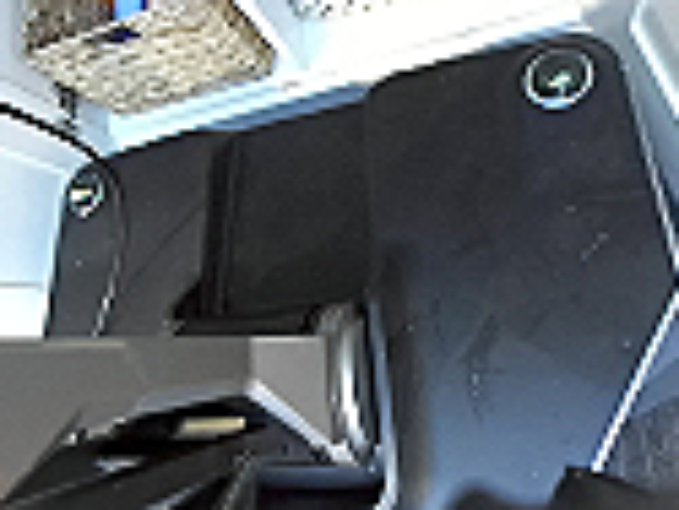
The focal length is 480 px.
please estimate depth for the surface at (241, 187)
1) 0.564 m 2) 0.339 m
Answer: 1
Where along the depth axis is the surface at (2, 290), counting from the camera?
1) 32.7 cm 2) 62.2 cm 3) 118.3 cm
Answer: 2
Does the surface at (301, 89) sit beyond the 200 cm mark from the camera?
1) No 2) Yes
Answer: 1
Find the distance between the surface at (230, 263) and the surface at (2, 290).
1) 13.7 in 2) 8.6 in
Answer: 1
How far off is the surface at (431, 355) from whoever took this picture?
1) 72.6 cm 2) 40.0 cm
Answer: 2
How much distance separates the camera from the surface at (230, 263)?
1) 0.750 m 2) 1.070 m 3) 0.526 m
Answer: 3
